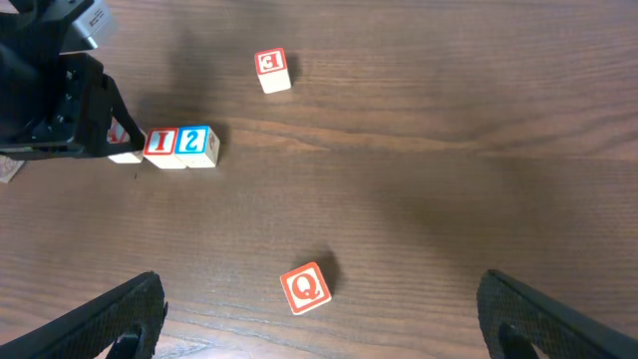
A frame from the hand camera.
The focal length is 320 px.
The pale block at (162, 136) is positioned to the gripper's left.
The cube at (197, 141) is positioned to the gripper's left.
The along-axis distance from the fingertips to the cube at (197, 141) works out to 21.3 centimetres.
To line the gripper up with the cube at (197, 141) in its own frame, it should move 11.0 centimetres to the left and 2.2 centimetres down.
